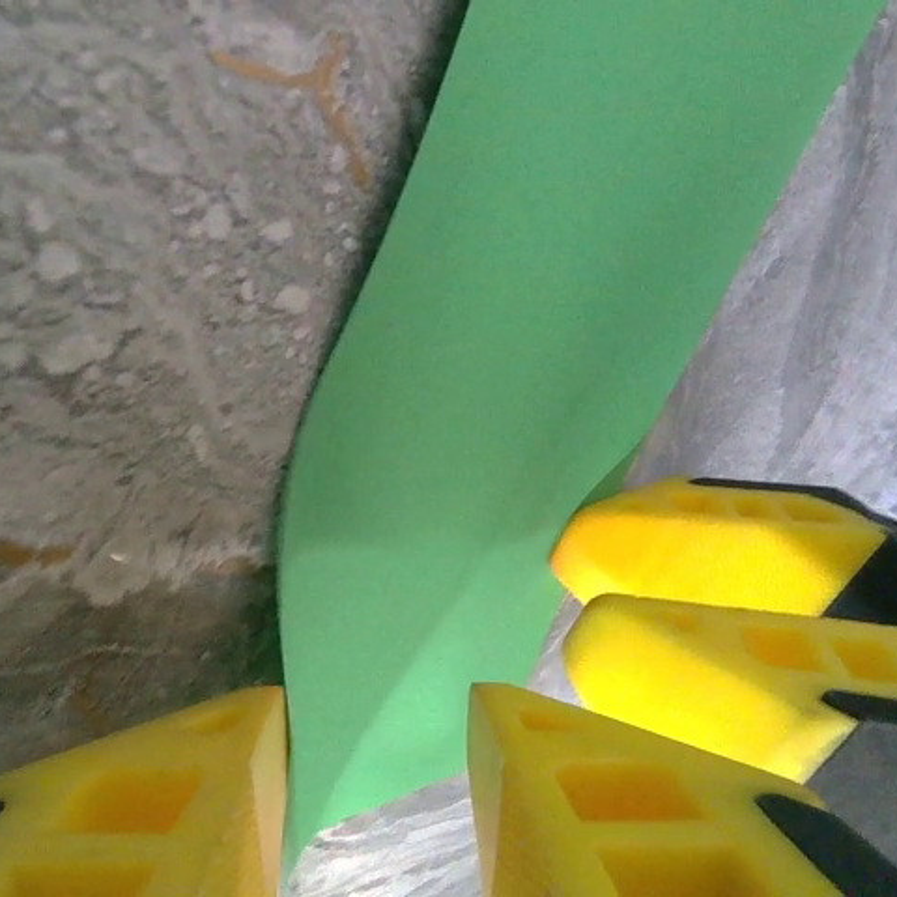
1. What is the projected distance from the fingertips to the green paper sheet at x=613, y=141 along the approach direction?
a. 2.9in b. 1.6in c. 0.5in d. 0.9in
b. 1.6in
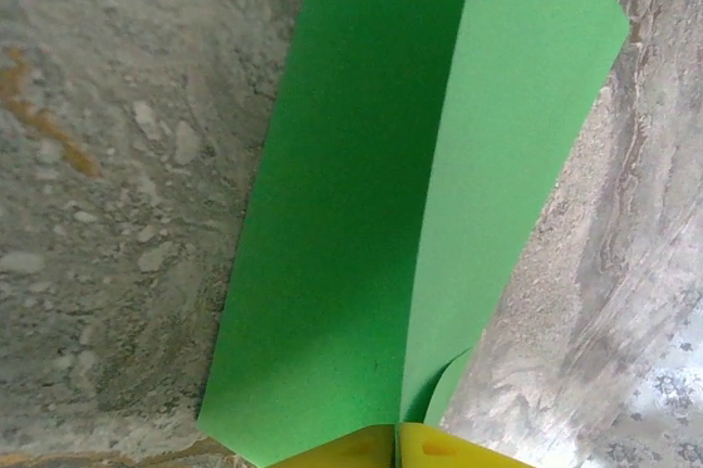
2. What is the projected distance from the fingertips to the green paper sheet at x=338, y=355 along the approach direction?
0.3in.
